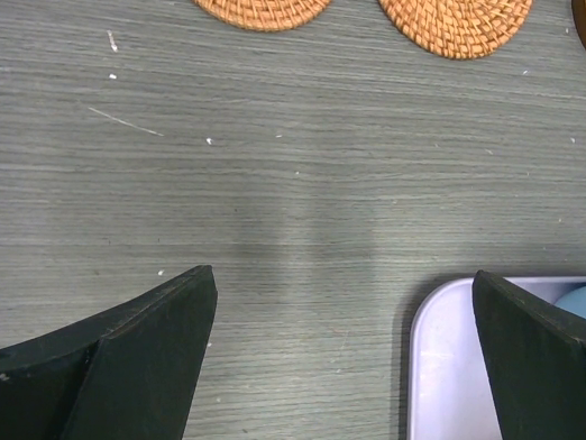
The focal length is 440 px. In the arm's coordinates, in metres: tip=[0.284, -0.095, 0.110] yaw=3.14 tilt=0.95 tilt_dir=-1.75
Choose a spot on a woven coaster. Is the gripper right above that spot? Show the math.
Woven coaster: at (459, 7)
Where the gripper would land: (301, 265)
Error right in the picture ≈ 0.089 m
Error up in the picture ≈ 0.152 m
Picture right, in the arm's axes = (cos(yaw), sin(yaw)) = (cos(3.14), sin(3.14)) = (-1.000, 0.002)
Picture up, in the arm's axes = (-sin(yaw), cos(yaw)) = (-0.002, -1.000)
Move = error right × picture right + error up × picture up = 0.089 × (-1.000, 0.002) + 0.152 × (-0.002, -1.000) = (-0.089, -0.152) m
Goal = tip + move = (0.284, -0.095) + (-0.089, -0.152) = (0.195, -0.247) m
Length of the move = √((-0.089)² + (-0.152)²) = 0.176 m
Lined up (within 0.02 m)? 0.176 ≥ 0.02, so no
